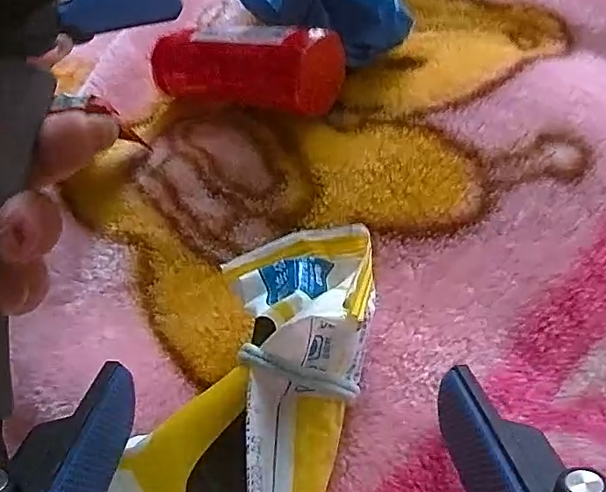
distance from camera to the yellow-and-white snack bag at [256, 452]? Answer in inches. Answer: 4.5 inches
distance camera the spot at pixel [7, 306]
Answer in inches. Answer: 4.2 inches
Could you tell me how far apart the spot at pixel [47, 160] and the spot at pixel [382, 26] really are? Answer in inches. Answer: 5.3 inches
